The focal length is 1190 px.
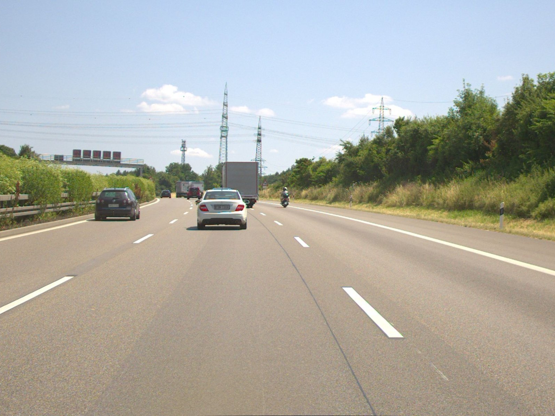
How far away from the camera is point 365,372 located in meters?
9.75

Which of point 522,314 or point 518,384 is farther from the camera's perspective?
point 522,314

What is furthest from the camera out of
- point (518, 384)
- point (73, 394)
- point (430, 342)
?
point (430, 342)

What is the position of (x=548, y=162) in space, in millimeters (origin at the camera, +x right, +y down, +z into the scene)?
(13872, -2300, 60630)

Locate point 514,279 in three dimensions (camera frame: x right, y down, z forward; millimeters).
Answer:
(4010, 1196, 20019)

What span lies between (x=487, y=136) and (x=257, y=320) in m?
65.5

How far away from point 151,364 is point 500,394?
3.08m

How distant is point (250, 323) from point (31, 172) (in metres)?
32.0

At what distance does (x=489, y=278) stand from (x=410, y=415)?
12239 millimetres

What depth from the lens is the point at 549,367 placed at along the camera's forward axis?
1009 cm

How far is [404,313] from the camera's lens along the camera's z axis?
14256 mm

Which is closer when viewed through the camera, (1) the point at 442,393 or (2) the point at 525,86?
(1) the point at 442,393

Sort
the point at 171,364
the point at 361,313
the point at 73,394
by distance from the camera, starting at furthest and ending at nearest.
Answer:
the point at 361,313
the point at 171,364
the point at 73,394

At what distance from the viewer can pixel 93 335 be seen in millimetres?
12170

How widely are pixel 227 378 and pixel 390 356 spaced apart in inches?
70.9

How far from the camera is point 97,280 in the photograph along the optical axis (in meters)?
19.0

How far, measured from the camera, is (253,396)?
8.67m

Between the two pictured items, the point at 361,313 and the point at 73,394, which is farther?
the point at 361,313

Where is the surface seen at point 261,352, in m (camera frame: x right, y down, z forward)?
(-0.14, 1.32, 10.93)

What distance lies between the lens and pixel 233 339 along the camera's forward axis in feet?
38.7

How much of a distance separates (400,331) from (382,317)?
1.11m

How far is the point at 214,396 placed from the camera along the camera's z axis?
861 cm

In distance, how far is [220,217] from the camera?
132 ft
